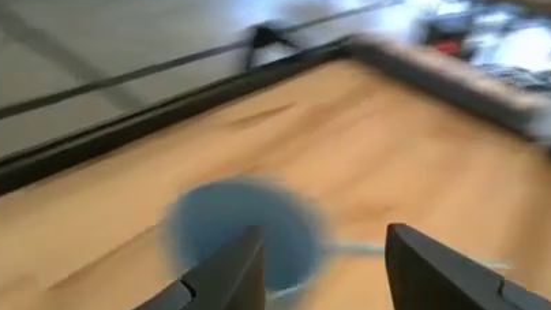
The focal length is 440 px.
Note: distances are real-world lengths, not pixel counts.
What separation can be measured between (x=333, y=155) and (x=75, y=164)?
250 millimetres

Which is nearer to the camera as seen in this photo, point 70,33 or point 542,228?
point 542,228

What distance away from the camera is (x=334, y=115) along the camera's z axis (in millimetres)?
548

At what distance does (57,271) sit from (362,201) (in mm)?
260

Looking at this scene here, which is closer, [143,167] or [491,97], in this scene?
[143,167]

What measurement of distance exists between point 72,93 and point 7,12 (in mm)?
1017

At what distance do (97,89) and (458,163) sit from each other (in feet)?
6.615

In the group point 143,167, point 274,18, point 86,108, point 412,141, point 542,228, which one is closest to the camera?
point 143,167

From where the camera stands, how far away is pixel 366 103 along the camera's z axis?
590 millimetres

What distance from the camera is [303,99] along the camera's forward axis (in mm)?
566

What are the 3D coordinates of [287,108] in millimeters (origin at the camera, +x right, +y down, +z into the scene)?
(14, -56, 538)

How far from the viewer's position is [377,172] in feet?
1.516

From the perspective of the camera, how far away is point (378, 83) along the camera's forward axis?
25.79 inches

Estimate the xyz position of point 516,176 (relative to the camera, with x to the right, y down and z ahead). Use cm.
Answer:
(28.3, 2.6, 50.8)

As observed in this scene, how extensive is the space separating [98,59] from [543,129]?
7.616 feet

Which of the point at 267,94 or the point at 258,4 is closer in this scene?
the point at 267,94

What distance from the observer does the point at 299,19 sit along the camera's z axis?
3.605 metres

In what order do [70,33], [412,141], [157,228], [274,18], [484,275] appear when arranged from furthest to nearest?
1. [274,18]
2. [70,33]
3. [412,141]
4. [157,228]
5. [484,275]

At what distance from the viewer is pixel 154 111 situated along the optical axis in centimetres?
44.6

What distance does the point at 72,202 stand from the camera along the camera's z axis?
0.347m

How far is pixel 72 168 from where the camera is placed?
1.243ft

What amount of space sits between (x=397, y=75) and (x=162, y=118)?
389 millimetres

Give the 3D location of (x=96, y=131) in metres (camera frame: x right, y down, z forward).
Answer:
(-0.161, -0.021, 0.403)
